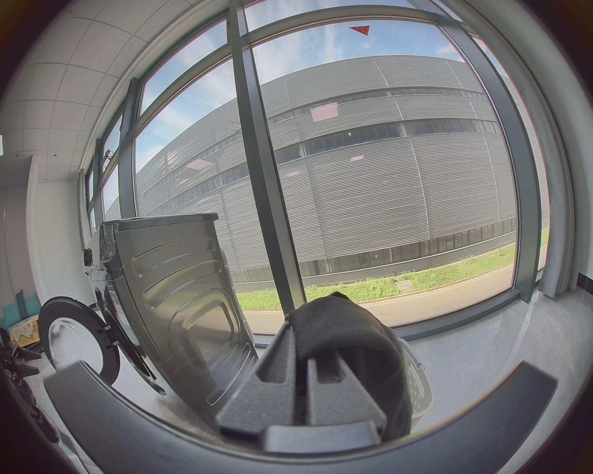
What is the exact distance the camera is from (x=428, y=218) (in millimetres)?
603

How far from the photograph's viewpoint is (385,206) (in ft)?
2.11

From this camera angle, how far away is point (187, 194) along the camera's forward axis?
93.5cm

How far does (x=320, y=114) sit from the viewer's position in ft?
2.07

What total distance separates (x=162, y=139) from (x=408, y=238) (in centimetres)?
179.6

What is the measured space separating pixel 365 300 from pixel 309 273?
0.32 metres

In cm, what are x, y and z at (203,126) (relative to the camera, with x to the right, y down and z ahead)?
(-59.4, -71.3, 81.3)

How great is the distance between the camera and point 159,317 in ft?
0.95

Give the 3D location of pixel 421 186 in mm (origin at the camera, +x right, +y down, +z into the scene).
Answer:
(558, -225, 589)

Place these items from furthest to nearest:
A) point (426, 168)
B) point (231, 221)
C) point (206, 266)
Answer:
point (231, 221), point (426, 168), point (206, 266)

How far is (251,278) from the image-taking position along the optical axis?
0.88 metres

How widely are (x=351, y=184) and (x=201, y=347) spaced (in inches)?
32.21

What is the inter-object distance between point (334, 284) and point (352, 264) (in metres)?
0.14

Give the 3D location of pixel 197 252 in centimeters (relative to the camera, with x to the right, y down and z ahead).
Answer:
(-31.6, 4.9, 46.0)

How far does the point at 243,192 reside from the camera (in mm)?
793

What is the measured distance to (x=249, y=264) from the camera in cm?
85.9

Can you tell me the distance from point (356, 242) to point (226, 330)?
0.64m

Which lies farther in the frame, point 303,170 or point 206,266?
point 303,170

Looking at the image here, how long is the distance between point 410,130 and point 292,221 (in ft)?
2.34

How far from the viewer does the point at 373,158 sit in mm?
620

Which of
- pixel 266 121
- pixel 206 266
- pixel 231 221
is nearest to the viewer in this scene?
pixel 206 266

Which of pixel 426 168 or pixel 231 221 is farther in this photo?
pixel 231 221
